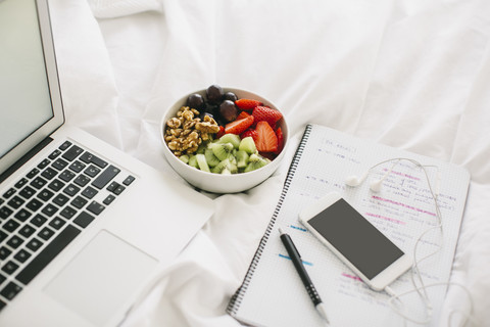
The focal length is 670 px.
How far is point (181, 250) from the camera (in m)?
0.703
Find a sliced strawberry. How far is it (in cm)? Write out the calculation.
Location: (265, 138)
Opposite edges: (252, 115), (270, 151)
Apparent size = sqrt((270 - 252)**2 + (151 - 115)**2) = 40 px
Real size ~ 4.5 cm
Distance = focal length * real size / apparent size = 670 * 4.5 / 40 = 75.4 cm
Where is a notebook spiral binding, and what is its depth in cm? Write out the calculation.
Location: (270, 228)
Opposite edges: (231, 314), (310, 126)
Apparent size = sqrt((310 - 231)**2 + (314 - 126)**2) = 204 px
Real size ~ 21.2 cm
Distance = focal length * real size / apparent size = 670 * 21.2 / 204 = 69.6 cm
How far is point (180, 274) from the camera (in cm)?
68.7
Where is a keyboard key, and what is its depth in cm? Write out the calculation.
Location: (48, 253)
Opposite edges: (19, 281), (76, 228)
Apparent size = sqrt((76 - 19)**2 + (281 - 228)**2) = 78 px
Real size ~ 7.7 cm
Distance = focal length * real size / apparent size = 670 * 7.7 / 78 = 66.1 cm
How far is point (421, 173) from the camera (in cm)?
80.6
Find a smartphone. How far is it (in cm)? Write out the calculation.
Location: (355, 241)
Opposite edges: (312, 204), (398, 276)
Apparent size = sqrt((398 - 312)**2 + (276 - 204)**2) = 112 px
Real size ~ 12.2 cm
Distance = focal length * real size / apparent size = 670 * 12.2 / 112 = 73.0 cm
